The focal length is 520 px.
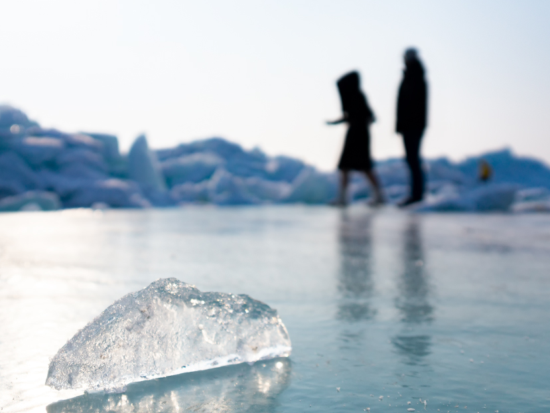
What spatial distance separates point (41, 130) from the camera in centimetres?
1559

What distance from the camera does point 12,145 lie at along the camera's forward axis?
1331 cm

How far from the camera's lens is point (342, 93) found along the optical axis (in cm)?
612

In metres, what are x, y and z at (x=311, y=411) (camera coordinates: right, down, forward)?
(0.05, 0.28, 0.72)

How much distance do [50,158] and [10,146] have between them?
1.09 m

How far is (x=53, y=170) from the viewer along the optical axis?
46.7 ft

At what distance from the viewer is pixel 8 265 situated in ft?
6.92

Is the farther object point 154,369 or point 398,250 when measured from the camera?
point 398,250

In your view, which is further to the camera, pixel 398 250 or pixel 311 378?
pixel 398 250

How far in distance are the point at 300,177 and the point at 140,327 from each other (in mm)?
12934

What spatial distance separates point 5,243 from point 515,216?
4.97 metres

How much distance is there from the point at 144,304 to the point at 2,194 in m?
11.7

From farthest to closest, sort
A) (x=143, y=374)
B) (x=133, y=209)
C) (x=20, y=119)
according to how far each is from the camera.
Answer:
(x=20, y=119), (x=133, y=209), (x=143, y=374)

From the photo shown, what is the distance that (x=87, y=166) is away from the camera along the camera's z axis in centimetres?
1471

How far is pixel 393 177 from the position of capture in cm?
1808

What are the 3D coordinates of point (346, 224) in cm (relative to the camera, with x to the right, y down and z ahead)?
(62, 15, 455)

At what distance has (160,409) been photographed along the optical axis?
0.73 metres

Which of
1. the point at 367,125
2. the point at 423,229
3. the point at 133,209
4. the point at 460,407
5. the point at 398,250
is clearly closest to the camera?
the point at 460,407

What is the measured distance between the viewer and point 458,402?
750mm

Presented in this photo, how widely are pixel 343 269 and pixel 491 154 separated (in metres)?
28.7

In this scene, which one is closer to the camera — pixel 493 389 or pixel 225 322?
pixel 493 389

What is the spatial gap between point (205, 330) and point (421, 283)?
3.25ft

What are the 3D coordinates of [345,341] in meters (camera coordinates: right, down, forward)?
(0.14, 0.27, 1.06)
